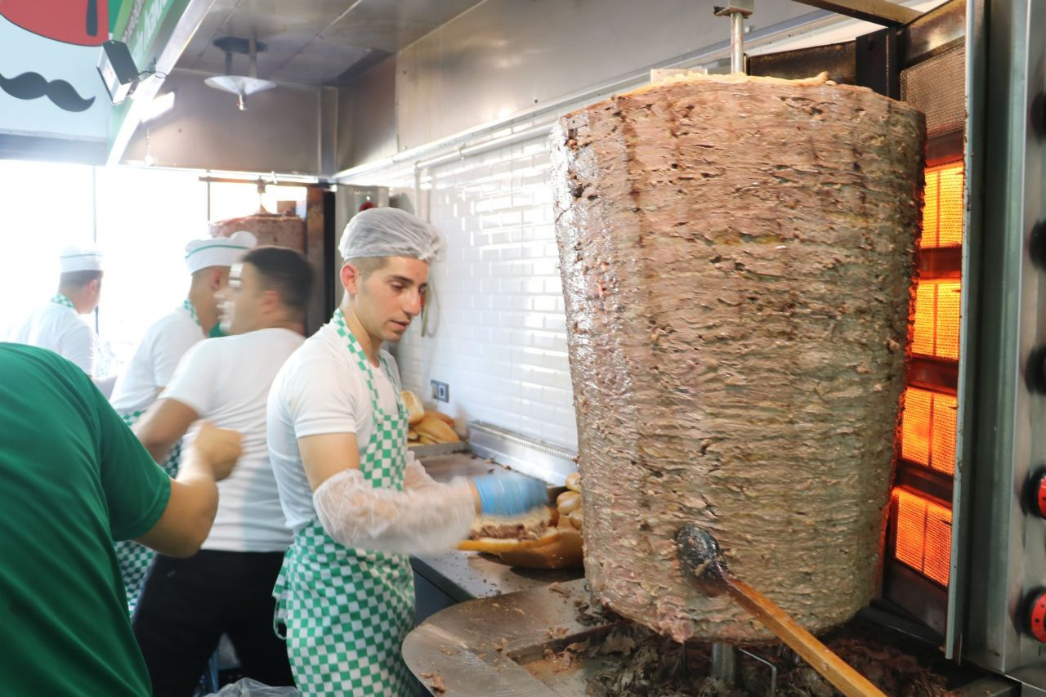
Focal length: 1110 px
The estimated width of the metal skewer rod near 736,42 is 0.02 metres.
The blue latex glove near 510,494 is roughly 0.09 metres across.
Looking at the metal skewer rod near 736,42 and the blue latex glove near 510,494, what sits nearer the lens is the metal skewer rod.
